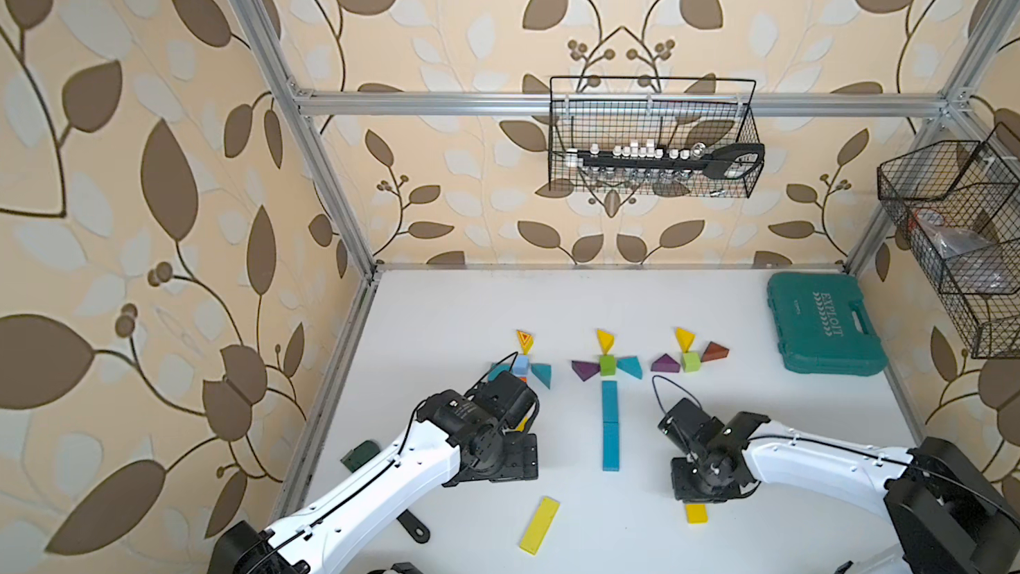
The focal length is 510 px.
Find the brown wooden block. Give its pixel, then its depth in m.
(714, 351), 1.044 m
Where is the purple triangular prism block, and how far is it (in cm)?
(585, 369), 103.4 cm
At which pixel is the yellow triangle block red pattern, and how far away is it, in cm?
(526, 340), 106.4 cm
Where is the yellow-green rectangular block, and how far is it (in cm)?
(542, 521), 85.8 cm
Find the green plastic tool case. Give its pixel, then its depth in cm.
(822, 324), 105.7 cm
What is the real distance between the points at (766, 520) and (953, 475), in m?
0.451
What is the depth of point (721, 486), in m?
0.735
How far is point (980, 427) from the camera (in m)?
0.880
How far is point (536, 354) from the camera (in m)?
1.074
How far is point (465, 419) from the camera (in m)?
0.563
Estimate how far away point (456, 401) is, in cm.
57.9
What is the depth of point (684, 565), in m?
0.849
